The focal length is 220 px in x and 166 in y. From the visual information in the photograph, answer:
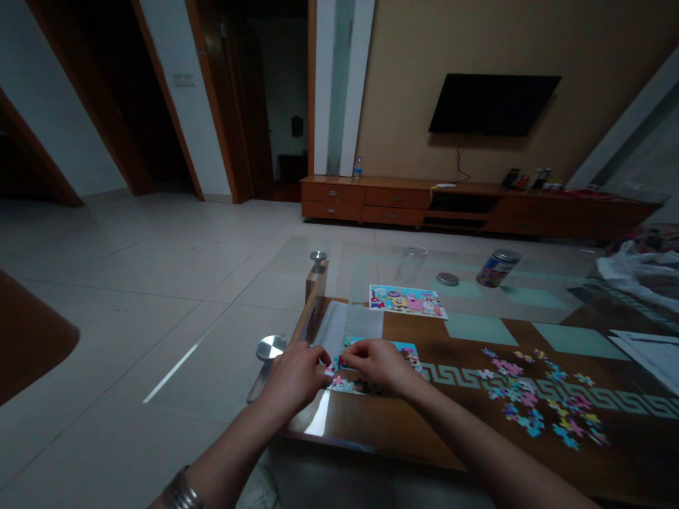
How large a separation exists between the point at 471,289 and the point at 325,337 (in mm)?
467

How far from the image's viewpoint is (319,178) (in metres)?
1.854

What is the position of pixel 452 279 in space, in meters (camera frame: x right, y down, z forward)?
(0.291, 0.085, 0.587)

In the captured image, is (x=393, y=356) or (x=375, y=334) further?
(x=375, y=334)

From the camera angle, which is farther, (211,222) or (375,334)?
(211,222)

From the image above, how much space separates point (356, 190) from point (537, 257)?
155.7cm

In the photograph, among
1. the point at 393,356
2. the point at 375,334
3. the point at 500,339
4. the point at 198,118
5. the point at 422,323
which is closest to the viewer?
the point at 393,356

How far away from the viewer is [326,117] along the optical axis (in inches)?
62.06

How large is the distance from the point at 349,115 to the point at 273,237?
1300mm

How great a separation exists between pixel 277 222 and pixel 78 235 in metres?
1.373

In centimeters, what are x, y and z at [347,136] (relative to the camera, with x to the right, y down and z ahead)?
(5.7, -120.2, 167.2)

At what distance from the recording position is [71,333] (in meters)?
0.800

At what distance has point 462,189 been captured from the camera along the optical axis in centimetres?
173.8

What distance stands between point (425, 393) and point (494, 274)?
0.435 metres

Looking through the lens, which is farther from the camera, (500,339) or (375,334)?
(375,334)

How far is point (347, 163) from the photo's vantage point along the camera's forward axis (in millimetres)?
1769

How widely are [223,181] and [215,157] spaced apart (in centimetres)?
27.4

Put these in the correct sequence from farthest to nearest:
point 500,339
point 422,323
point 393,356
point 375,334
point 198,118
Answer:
point 198,118, point 422,323, point 375,334, point 500,339, point 393,356

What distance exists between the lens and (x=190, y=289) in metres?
1.037

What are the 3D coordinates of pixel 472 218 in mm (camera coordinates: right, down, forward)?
(1025, -370, 1744)

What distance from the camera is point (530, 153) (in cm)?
167.2

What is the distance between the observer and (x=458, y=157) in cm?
172.7

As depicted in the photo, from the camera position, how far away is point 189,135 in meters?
1.797
